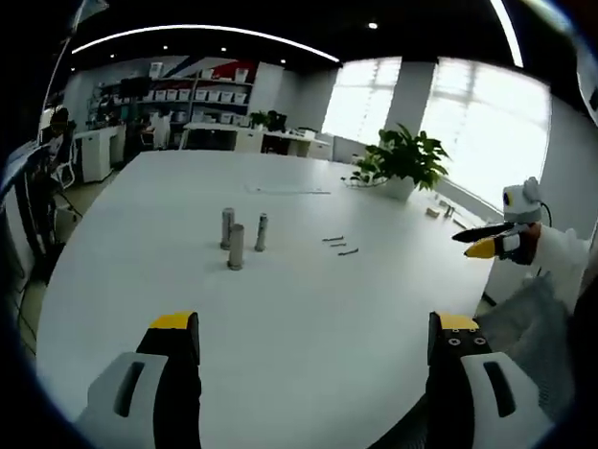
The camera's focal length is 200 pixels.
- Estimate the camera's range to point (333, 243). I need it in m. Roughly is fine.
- Approximately 0.40 m
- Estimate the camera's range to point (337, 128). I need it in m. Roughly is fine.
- Approximately 3.84 m
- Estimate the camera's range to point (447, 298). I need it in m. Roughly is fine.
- Approximately 0.30 m
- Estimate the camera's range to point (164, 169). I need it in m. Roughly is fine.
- Approximately 0.59 m
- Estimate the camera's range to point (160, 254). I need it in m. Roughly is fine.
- Approximately 0.26 m
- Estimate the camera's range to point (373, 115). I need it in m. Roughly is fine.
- Approximately 3.01 m
